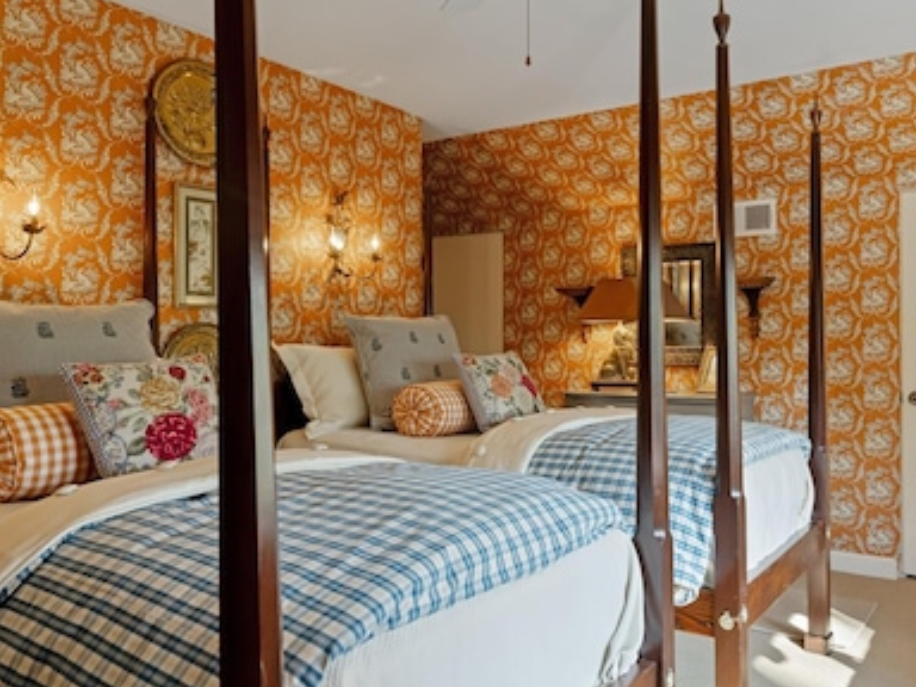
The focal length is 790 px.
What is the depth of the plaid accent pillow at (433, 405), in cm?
316.6
